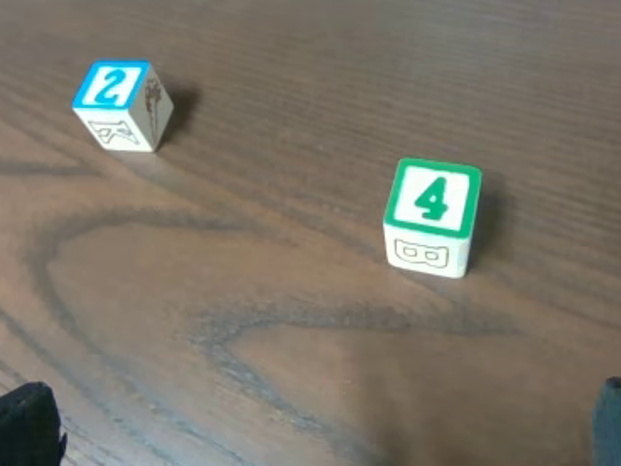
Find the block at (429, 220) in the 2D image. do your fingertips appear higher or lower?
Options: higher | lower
lower
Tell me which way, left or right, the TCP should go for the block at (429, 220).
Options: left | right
right
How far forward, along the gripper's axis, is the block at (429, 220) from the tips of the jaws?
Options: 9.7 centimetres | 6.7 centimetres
9.7 centimetres
